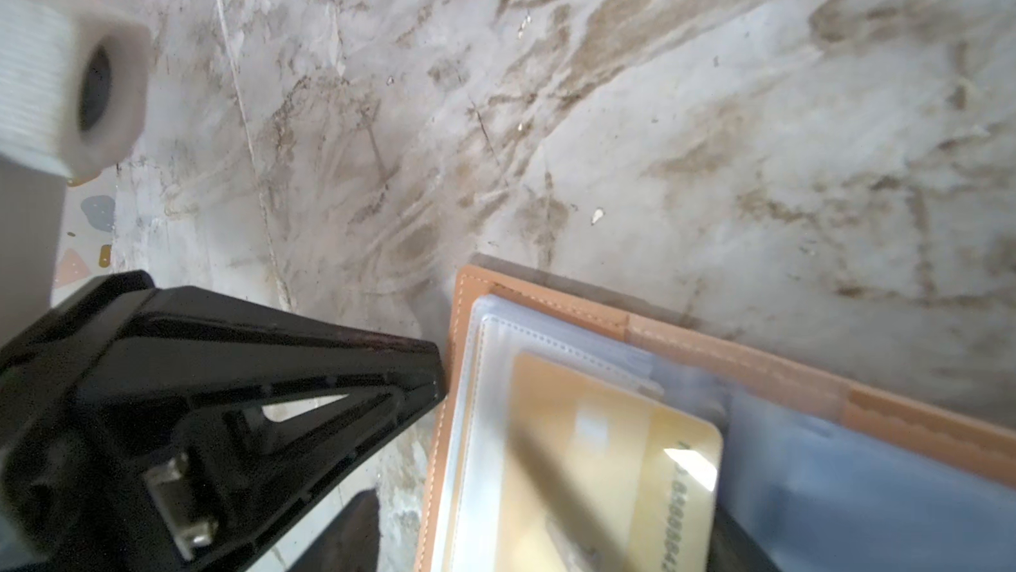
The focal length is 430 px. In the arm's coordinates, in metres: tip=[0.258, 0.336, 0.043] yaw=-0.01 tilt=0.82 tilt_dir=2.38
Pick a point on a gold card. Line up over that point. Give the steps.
Gold card: pixel (611, 464)
Spot straight below the gripper: (555, 496)
Error right in the picture: about 0.016 m
Error up in the picture: about 0.011 m
Picture right, in the arm's axes = (cos(yaw), sin(yaw)) = (cos(-0.01), sin(-0.01)) = (1.000, -0.010)
Picture up, in the arm's axes = (-sin(yaw), cos(yaw)) = (0.010, 1.000)
Move = error right * picture right + error up * picture up = 0.016 * (1.000, -0.010) + 0.011 * (0.010, 1.000) = (0.016, 0.011) m
New position = tip + move = (0.258, 0.336) + (0.016, 0.011) = (0.274, 0.347) m
Length of the move = sqrt(0.016^2 + 0.011^2) = 0.019 m
Already lined up (within 0.02 m)? 0.019 < 0.02, so yes
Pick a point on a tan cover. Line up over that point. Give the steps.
Tan cover: pixel (800, 386)
Spot straight below the gripper: (555, 496)
Error right in the picture: about 0.050 m
Error up in the picture: about 0.027 m
Picture right, in the arm's axes = (cos(yaw), sin(yaw)) = (cos(-0.01), sin(-0.01)) = (1.000, -0.010)
Picture up, in the arm's axes = (-sin(yaw), cos(yaw)) = (0.010, 1.000)
Move = error right * picture right + error up * picture up = 0.050 * (1.000, -0.010) + 0.027 * (0.010, 1.000) = (0.050, 0.026) m
New position = tip + move = (0.258, 0.336) + (0.050, 0.026) = (0.308, 0.362) m
Length of the move = sqrt(0.050^2 + 0.026^2) = 0.056 m
Already lined up (within 0.02 m)? 0.056 >= 0.02, so no
